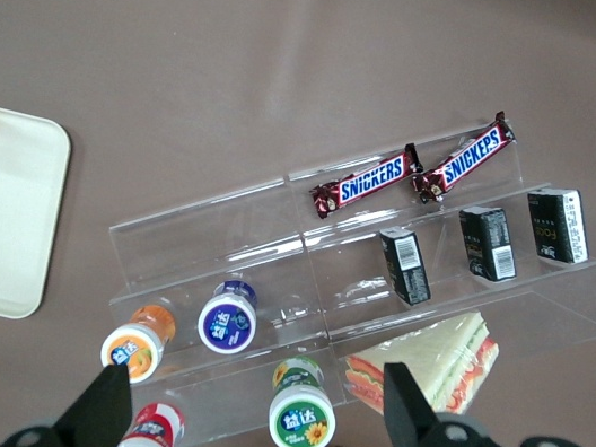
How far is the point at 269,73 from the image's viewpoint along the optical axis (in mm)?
556

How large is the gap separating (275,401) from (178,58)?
0.427m

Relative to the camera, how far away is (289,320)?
0.586 meters

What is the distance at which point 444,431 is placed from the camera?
9.7cm

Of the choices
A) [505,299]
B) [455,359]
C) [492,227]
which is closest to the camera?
[455,359]

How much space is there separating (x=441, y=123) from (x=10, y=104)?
560 millimetres

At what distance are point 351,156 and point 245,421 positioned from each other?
34.0 centimetres

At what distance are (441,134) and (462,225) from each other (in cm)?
14.3

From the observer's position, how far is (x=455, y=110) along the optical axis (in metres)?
0.569

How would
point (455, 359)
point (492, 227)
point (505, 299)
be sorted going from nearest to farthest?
point (455, 359) < point (492, 227) < point (505, 299)

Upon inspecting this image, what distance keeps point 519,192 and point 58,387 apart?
653mm

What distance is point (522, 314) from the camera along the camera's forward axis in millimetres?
551

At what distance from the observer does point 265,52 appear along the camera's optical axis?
553mm

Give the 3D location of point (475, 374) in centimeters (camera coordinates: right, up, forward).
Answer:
(16.2, -13.7, 39.9)

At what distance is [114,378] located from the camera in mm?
125

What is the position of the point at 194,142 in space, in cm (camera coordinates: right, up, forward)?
(-13.5, 10.5, 56.2)

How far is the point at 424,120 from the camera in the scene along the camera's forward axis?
22.41 inches

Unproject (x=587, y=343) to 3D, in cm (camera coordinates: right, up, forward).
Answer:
(40.2, -16.7, 61.0)

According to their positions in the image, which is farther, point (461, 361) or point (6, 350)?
point (6, 350)

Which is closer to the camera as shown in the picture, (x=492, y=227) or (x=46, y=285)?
(x=492, y=227)

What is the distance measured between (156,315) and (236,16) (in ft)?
1.247

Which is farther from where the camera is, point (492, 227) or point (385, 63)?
point (385, 63)

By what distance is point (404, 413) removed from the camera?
0.111 metres
